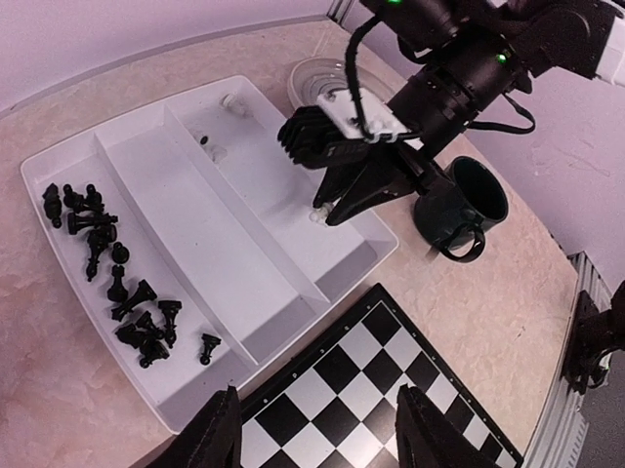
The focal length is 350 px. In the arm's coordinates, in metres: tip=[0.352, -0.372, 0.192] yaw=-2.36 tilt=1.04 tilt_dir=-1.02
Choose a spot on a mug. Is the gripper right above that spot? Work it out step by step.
Mug: at (465, 202)
Going straight down, the gripper lands at: (233, 412)
Gap right in the picture ≈ 0.207 m
Gap up in the picture ≈ 0.193 m
Picture right, in the arm's axes = (cos(yaw), sin(yaw)) = (cos(-2.36), sin(-2.36)) = (-0.710, -0.704)
Picture up, in the arm's axes = (-sin(yaw), cos(yaw)) = (0.704, -0.710)
Move = gap right × picture right + gap up × picture up = 0.207 × (-0.710, -0.704) + 0.193 × (0.704, -0.710) = (-0.011, -0.283) m
Target = tip + move = (0.352, -0.372) + (-0.011, -0.283) = (0.341, -0.655) m
Distance to move = √((-0.011)² + (-0.283)²) = 0.283 m
Lined up (within 0.02 m)? 0.283 ≥ 0.02, so no
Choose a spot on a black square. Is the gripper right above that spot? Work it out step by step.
Black square: at (280, 418)
Going straight down, the gripper lands at: (233, 412)
Gap right in the picture ≈ 0.034 m
Gap up in the picture ≈ -0.003 m
Picture right, in the arm's axes = (cos(yaw), sin(yaw)) = (cos(-2.36), sin(-2.36)) = (-0.710, -0.704)
Picture up, in the arm's axes = (-sin(yaw), cos(yaw)) = (0.704, -0.710)
Move = gap right × picture right + gap up × picture up = 0.034 × (-0.710, -0.704) + (-0.003) × (0.704, -0.710) = (-0.026, -0.022) m
Target = tip + move = (0.352, -0.372) + (-0.026, -0.022) = (0.326, -0.394) m
Distance to move = √((-0.026)² + (-0.022)²) = 0.034 m
Lined up (within 0.02 m)? 0.034 ≥ 0.02, so no
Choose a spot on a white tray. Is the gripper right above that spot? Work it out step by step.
White tray: at (220, 234)
Going straight down, the gripper lands at: (233, 412)
Gap right in the picture ≈ -0.023 m
Gap up in the picture ≈ 0.154 m
Picture right, in the arm's axes = (cos(yaw), sin(yaw)) = (cos(-2.36), sin(-2.36)) = (-0.710, -0.704)
Picture up, in the arm's axes = (-sin(yaw), cos(yaw)) = (0.704, -0.710)
Move = gap right × picture right + gap up × picture up = -0.023 × (-0.710, -0.704) + 0.154 × (0.704, -0.710) = (0.125, -0.093) m
Target = tip + move = (0.352, -0.372) + (0.125, -0.093) = (0.477, -0.465) m
Distance to move = √(0.125² + (-0.093)²) = 0.156 m
Lined up (within 0.02 m)? 0.156 ≥ 0.02, so no
